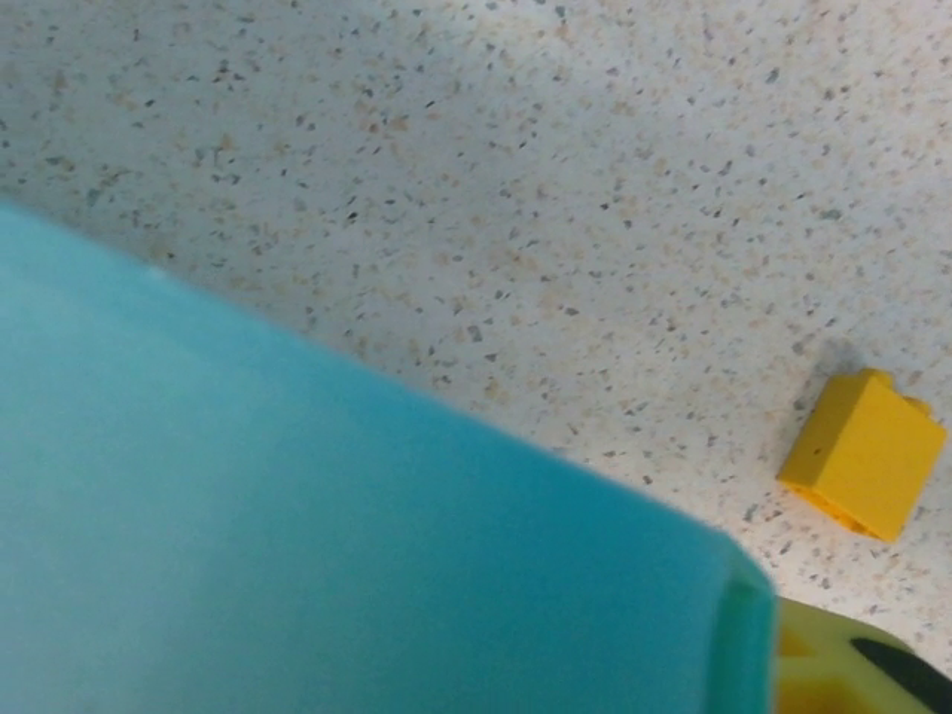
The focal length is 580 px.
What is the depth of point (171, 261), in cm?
14.5
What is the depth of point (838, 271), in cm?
18.2
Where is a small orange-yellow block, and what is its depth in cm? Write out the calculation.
Pixel: (863, 451)
Edge pixels: (831, 517), (899, 393)
Apparent span = sqrt((899 - 831)^2 + (517 - 393)^2) = 141 px
Physical span ≈ 4.1 cm
Depth = focal length * physical span / apparent span = 580 * 4.1 / 141 = 16.9 cm
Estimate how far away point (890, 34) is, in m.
0.189
